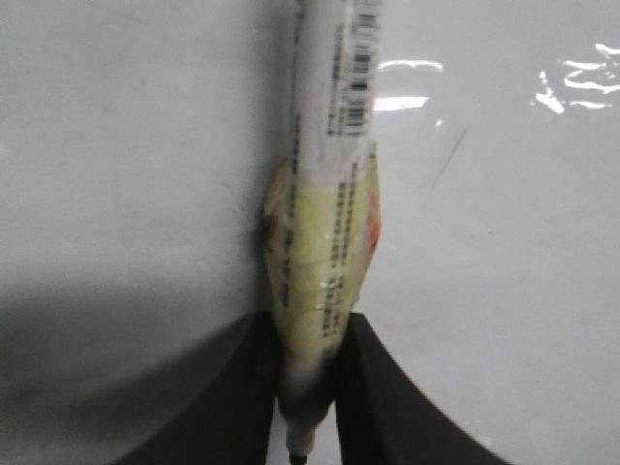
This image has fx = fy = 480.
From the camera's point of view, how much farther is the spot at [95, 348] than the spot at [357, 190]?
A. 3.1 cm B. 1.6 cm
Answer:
A. 3.1 cm
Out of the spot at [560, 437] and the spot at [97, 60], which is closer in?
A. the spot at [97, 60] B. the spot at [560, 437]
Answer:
A. the spot at [97, 60]
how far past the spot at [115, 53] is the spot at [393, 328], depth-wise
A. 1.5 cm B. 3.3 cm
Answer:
B. 3.3 cm
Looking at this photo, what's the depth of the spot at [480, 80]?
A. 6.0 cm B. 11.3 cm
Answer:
B. 11.3 cm
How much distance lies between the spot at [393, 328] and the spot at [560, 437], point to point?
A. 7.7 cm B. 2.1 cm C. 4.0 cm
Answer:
A. 7.7 cm
